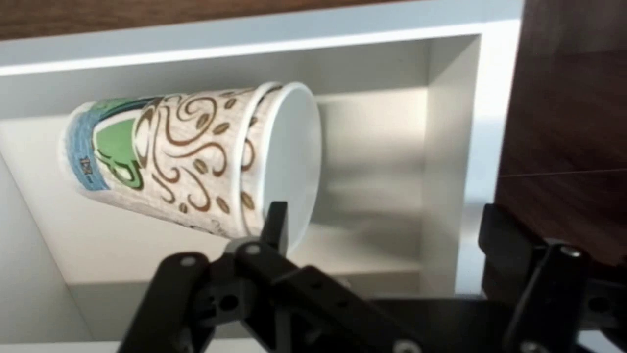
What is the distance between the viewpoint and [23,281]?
26.4cm

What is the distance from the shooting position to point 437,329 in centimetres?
8.5

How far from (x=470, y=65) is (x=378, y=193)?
12.6 centimetres

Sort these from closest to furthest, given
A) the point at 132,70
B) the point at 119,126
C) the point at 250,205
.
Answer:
the point at 250,205 < the point at 119,126 < the point at 132,70

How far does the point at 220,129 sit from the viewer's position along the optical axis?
0.155 m

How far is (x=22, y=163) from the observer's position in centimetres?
25.7

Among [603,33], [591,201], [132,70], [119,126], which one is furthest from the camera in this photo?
[603,33]

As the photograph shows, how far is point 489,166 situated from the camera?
15.2cm

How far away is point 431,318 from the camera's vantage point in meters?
0.088

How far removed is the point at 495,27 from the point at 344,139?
4.84 inches

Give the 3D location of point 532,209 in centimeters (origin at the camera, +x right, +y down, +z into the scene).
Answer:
(15.0, 2.2, 24.9)

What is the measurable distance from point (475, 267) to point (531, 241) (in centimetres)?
5.3

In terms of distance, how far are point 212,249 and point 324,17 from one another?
0.210 meters

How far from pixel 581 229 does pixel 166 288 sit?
0.242 metres

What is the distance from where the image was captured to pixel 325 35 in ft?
0.415

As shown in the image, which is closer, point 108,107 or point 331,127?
point 108,107

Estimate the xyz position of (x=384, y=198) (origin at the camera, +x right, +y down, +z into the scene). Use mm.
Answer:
(49, 15, 256)

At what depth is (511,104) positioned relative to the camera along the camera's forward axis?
18.95 inches

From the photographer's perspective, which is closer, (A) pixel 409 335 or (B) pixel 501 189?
(A) pixel 409 335

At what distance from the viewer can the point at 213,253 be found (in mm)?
283

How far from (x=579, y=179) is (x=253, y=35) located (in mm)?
280

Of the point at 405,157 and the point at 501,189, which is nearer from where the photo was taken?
the point at 405,157

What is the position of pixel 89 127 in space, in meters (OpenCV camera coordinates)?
(-0.116, -0.026, 0.185)
